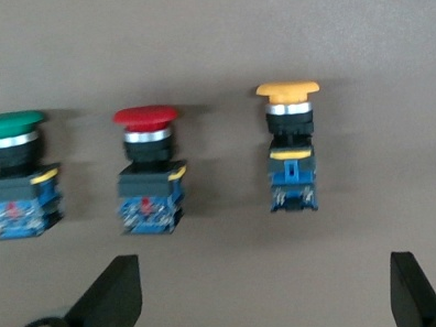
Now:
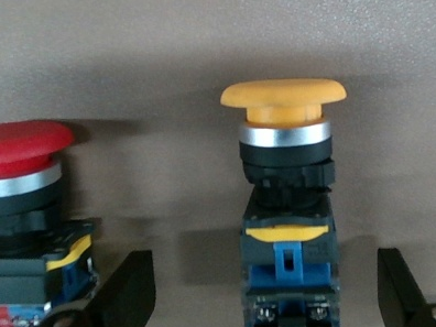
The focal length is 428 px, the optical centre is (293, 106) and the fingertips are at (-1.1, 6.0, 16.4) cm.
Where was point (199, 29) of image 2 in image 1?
[242, 55]
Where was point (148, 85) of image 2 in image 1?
[214, 86]
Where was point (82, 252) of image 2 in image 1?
[181, 174]
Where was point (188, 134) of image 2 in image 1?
[236, 112]
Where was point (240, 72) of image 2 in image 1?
[263, 78]
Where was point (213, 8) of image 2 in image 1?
[249, 44]
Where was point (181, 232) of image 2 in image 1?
[232, 166]
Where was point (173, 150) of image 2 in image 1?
[228, 120]
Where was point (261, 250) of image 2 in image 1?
[278, 165]
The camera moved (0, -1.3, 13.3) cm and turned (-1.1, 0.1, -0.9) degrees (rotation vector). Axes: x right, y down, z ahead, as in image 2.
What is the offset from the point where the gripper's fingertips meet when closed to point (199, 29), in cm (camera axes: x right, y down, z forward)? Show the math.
Match in image 1: (242, 55)
Lens distortion: small
Corrected for the turn = (242, 55) rotated by (1.1, -0.1, 0.9) degrees = (242, 46)
Disparity in x = 242 − 199 = 43 px
Pixels from centre = 242 − 293 = -51 px
Depth = (focal length × move right − pixels from centre × move ahead) / disparity = (428 × 0 − (-51) × 13.3) / 43 = (0 − (-678.3)) / 43 = 678.3 / 43 = 15.8 cm
Right of the camera = (x − centre x) × depth / focal length = (199 − 293) × 15.8 / 428 = -3.5 cm
Down from the camera = (y − centre y) × depth / focal length = (29 − 106) × 15.8 / 428 = -2.8 cm
From the fingertips = (right, down, depth) − fingertips = (-3.5, -2.8, 15.8) − (-1.1, 6.0, 16.4) = (-2.4, -8.8, -0.6) cm
Between the fingers? no
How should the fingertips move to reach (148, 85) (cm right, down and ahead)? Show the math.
Match in image 1: (214, 86)
Lens distortion: small
Corrected for the turn = (214, 86) rotated by (1.1, -0.1, 0.9) degrees = (214, 77)
Disparity in x = 214 − 148 = 66 px
Pixels from centre = 214 − 293 = -79 px
Depth = (focal length × move right − pixels from centre × move ahead) / disparity = (428 × 0 − (-79) × 13.3) / 66 = (0 − (-1050.7)) / 66 = 1050.7 / 66 = 15.9 cm
Right of the camera = (x − centre x) × depth / focal length = (148 − 293) × 15.9 / 428 = -5.4 cm
Down from the camera = (y − centre y) × depth / focal length = (85 − 106) × 15.9 / 428 = -0.8 cm
From the fingertips = (right, down, depth) − fingertips = (-5.4, -0.8, 15.9) − (-1.1, 6.0, 16.4) = (-4.3, -6.8, -0.5) cm
Between the fingers? no
